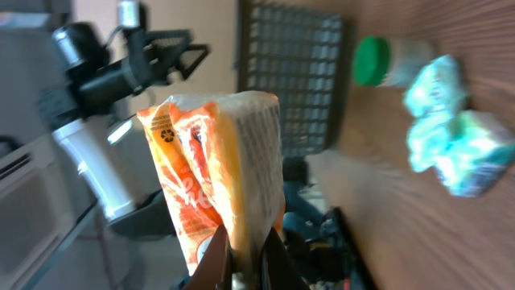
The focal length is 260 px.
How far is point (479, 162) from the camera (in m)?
0.239
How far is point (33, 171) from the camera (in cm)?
252.2
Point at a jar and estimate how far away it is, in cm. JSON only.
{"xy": [390, 59], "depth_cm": 33.2}
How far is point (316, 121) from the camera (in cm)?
65.7
